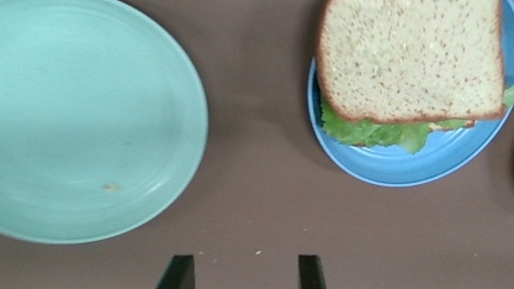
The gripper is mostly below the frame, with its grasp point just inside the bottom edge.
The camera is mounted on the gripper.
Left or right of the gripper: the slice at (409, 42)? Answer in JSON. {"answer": "right"}
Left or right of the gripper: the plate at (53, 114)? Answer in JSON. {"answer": "left"}
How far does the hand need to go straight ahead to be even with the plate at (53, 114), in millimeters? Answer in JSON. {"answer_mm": 194}
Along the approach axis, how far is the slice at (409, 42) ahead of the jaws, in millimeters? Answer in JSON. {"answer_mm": 195}
